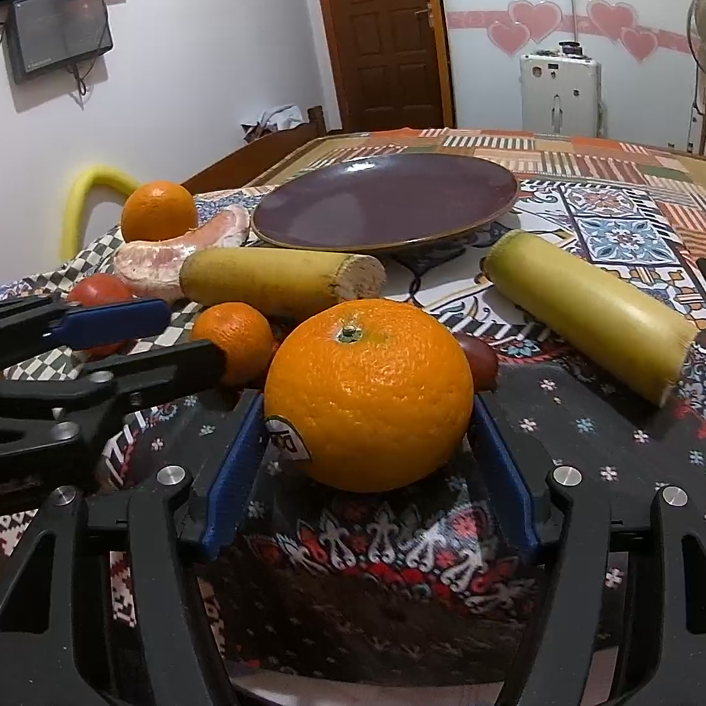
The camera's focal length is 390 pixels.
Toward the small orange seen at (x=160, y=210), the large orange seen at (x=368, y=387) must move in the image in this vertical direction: up.
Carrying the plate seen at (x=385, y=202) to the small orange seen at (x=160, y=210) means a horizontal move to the left in the frame.
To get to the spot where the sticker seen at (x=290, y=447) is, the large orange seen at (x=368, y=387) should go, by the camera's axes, 20 millimetres to the left, 18 millimetres down and 4 millimetres forward.
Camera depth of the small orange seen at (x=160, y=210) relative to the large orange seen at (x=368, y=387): farther.
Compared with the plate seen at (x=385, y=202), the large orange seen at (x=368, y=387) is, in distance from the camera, closer.
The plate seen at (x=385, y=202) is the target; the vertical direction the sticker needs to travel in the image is up.
